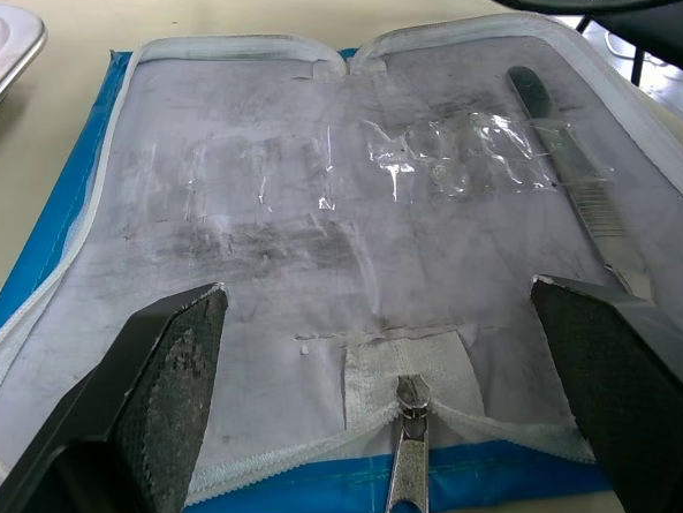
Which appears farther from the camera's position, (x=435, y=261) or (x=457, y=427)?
(x=435, y=261)

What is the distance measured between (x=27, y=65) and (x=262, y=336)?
0.17 meters

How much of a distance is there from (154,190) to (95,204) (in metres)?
0.02

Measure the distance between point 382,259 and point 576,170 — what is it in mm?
65

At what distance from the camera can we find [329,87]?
6.48 inches

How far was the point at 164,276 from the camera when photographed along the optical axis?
0.11 m

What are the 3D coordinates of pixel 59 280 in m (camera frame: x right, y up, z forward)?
(-0.069, -0.006, 0.109)

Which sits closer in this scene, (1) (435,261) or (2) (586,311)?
(2) (586,311)

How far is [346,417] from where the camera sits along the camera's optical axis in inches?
3.52

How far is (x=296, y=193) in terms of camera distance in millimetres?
128

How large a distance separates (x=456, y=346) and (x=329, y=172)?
0.06 meters

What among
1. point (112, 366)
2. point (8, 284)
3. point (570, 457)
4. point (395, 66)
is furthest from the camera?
point (395, 66)

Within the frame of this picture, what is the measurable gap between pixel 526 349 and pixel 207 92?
0.447ft

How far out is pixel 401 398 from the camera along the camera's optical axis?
9.0 centimetres

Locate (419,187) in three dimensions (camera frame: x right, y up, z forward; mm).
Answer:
(22, 20, 128)

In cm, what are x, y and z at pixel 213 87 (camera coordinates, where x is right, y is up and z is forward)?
(-4.8, 6.3, 16.6)

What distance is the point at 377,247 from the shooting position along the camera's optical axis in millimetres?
116

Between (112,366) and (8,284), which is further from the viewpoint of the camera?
(8,284)

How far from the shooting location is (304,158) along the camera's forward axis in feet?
0.45

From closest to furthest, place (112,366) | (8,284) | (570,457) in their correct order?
(112,366)
(570,457)
(8,284)

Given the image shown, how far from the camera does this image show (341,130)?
0.466 feet

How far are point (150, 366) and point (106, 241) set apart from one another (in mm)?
68

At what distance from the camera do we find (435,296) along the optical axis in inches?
4.28
